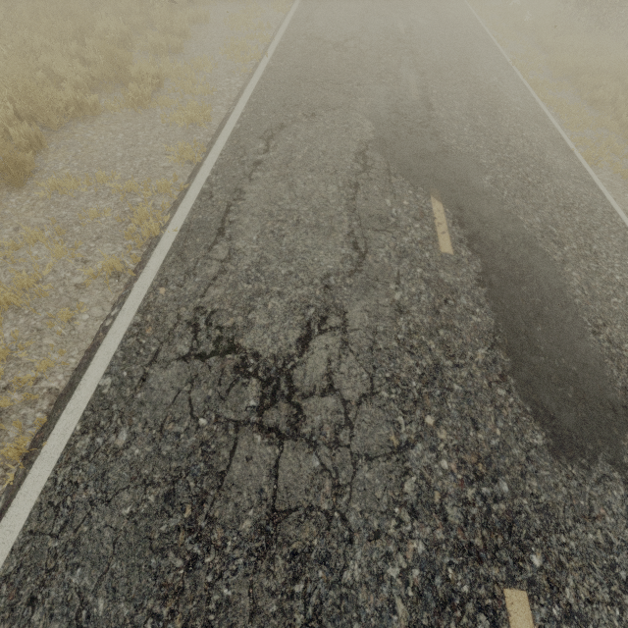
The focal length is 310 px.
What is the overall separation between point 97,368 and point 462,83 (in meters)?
10.2

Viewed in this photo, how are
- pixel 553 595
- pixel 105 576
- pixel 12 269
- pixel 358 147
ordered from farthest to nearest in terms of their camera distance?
pixel 358 147, pixel 12 269, pixel 553 595, pixel 105 576

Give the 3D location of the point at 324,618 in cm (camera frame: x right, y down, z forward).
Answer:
(7, 201, 208)

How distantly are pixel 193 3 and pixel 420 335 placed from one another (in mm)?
12896

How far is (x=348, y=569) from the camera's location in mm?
2234

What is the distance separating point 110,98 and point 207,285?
528cm

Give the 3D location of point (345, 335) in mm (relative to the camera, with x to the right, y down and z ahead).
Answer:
(340, 225, 3346)

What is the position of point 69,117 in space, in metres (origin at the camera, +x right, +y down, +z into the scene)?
(-3.97, -3.19, 5.10)

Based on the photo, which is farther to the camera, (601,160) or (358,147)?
(601,160)

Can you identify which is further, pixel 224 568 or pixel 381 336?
pixel 381 336

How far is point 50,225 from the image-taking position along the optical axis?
4.05 m

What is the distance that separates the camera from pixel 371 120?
247 inches

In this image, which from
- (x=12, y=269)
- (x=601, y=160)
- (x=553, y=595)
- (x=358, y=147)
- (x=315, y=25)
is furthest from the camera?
(x=315, y=25)

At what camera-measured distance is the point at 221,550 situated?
2.23 meters

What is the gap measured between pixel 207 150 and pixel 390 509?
563 cm

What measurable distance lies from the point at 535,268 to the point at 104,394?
5345mm

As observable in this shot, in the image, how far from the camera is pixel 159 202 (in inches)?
177

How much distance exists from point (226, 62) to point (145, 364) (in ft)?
26.8

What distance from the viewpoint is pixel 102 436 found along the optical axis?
260 centimetres

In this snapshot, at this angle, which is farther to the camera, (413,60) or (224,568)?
(413,60)

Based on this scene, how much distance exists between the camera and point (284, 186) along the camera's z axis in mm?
4754

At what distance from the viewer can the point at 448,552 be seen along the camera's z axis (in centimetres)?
236

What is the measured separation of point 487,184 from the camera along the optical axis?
5438 millimetres
